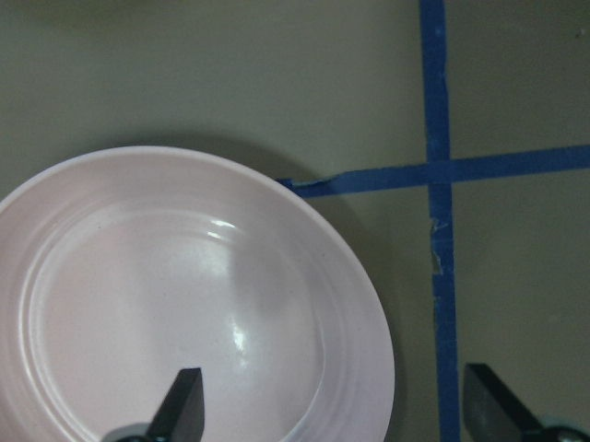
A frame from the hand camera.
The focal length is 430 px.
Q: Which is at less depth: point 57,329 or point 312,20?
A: Point 312,20
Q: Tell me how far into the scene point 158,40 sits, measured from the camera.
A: 18.6 centimeters
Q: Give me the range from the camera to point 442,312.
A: 20.5 centimeters
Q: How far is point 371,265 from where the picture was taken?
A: 20.2 centimeters
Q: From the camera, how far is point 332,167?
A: 19.3 centimeters
